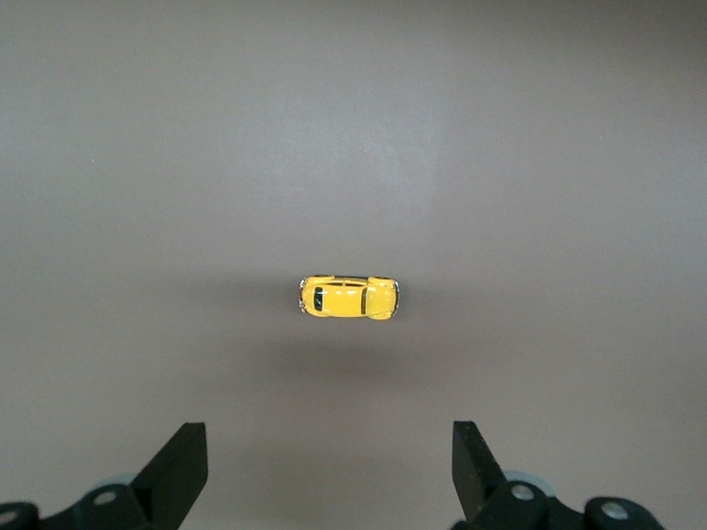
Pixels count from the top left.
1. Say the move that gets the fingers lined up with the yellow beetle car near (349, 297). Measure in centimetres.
Right: 0.2 centimetres / up: 0.9 centimetres
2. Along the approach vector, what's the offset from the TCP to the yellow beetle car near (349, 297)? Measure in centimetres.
28.1 centimetres
